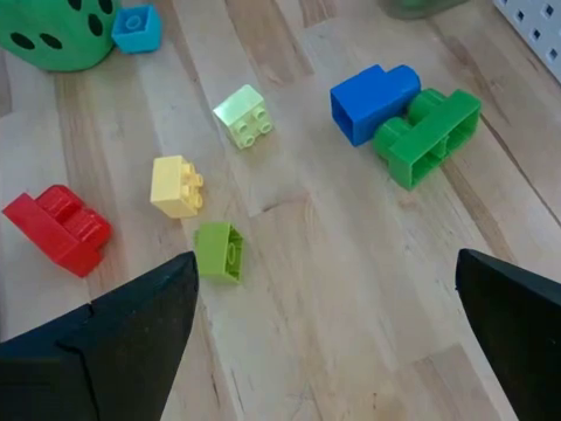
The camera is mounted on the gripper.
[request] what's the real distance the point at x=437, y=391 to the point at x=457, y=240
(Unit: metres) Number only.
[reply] 0.088
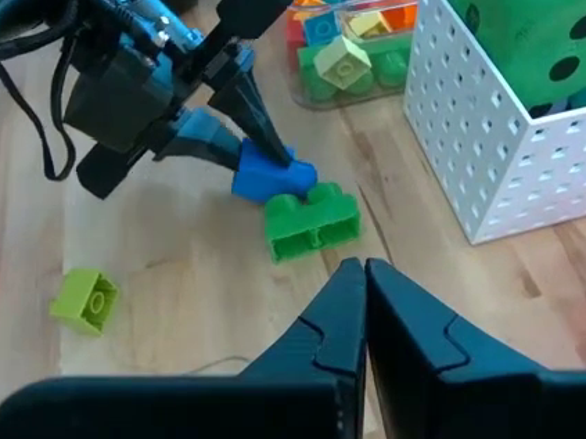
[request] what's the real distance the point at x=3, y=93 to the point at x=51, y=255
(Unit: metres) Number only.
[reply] 0.202
